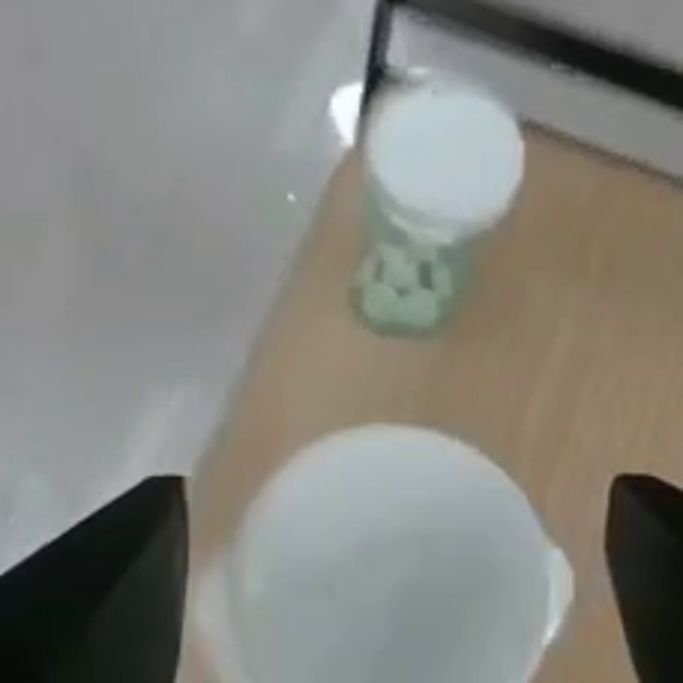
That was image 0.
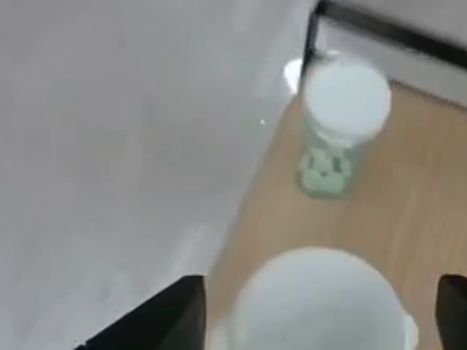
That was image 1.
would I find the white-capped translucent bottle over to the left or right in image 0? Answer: right
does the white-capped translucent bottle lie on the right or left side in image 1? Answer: right
